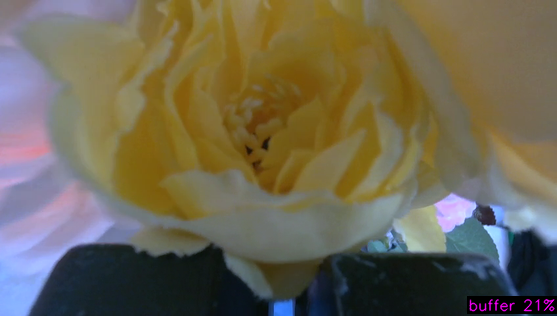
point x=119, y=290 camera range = 3.2 centimetres.
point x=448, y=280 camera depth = 3.2 centimetres.
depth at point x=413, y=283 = 3.3 centimetres.
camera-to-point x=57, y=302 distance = 3.1 centimetres.
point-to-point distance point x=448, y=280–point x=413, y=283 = 0.4 centimetres.
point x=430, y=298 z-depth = 3.1 centimetres.
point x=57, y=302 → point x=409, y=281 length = 4.0 centimetres.
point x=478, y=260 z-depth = 3.4 centimetres.
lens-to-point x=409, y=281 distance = 3.3 centimetres.
